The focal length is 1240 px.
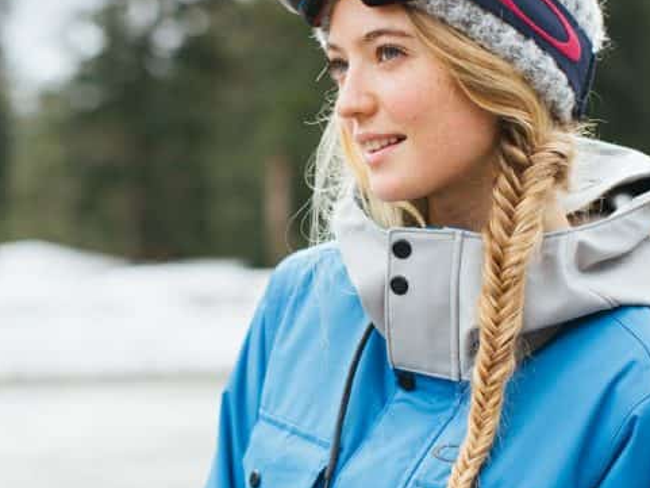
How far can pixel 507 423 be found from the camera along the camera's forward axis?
69.2 inches

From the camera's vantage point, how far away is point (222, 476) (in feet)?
7.00

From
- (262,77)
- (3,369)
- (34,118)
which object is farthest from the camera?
(34,118)

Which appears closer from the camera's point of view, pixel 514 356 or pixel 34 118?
pixel 514 356

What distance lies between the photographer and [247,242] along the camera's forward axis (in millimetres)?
33290

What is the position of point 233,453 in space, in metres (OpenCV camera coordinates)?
(-0.16, 0.36, 2.15)

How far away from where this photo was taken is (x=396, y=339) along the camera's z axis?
71.9 inches

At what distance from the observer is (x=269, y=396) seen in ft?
6.78

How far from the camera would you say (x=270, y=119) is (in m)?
25.6

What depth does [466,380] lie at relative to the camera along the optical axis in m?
1.79

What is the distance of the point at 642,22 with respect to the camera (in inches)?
1172

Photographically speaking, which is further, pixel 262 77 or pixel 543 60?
pixel 262 77

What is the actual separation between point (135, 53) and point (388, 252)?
2750 centimetres

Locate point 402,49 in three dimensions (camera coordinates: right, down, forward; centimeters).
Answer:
(11, -29, 185)

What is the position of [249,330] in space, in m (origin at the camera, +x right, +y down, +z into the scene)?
(-0.14, 0.16, 2.25)

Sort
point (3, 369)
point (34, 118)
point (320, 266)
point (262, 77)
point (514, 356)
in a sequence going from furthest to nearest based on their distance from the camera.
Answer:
1. point (34, 118)
2. point (262, 77)
3. point (3, 369)
4. point (320, 266)
5. point (514, 356)

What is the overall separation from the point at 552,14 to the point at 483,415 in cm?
63

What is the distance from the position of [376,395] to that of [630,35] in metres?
29.0

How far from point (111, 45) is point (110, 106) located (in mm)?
1455

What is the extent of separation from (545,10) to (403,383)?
0.60 m

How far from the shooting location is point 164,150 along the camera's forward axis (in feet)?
96.0

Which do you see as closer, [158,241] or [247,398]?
[247,398]

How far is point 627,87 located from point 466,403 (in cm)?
2568
